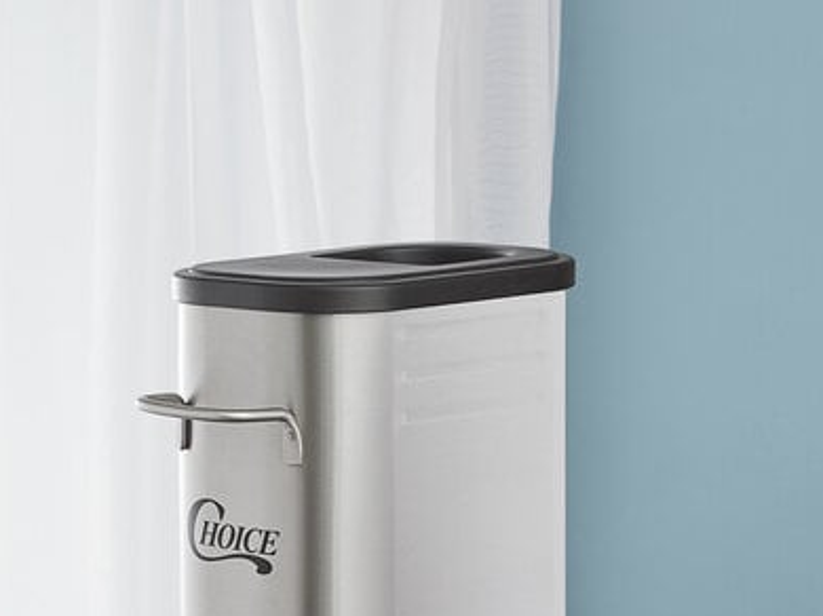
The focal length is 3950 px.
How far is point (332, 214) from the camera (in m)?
3.10
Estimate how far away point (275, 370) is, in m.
2.42
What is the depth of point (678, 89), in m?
3.15
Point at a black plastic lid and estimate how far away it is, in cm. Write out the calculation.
Position in the image: (374, 277)
Endpoints: (176, 285), (572, 268)
Span in pixels = √((572 - 176)² + (285 - 268)²) = 396 px
Physical span ≈ 24.5 cm
Distance from the camera = focal length × physical span / span in pixels = 3950 × 24.5 / 396 = 244.4 cm
